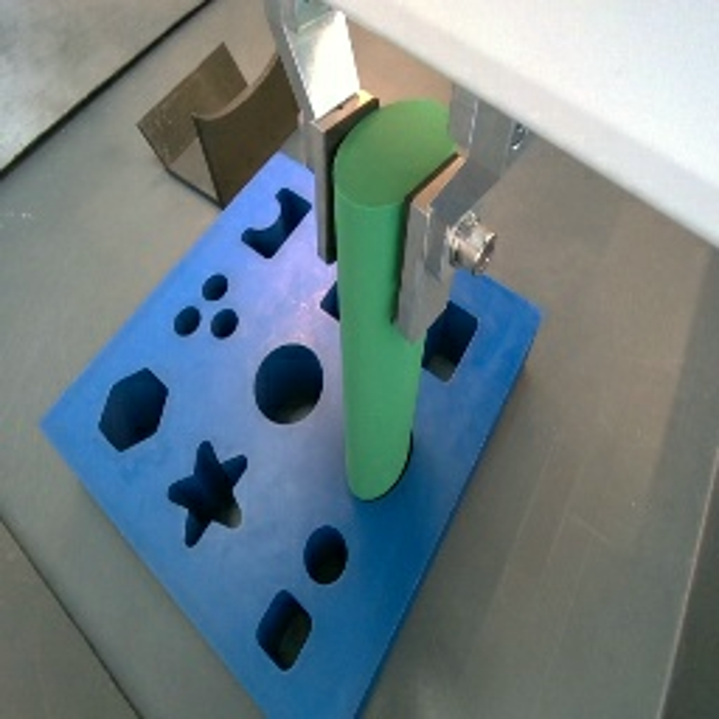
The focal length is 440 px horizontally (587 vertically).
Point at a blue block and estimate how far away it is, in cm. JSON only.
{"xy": [304, 588], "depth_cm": 22.0}
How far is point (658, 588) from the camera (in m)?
0.253
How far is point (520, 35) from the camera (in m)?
0.071
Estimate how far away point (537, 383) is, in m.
0.312
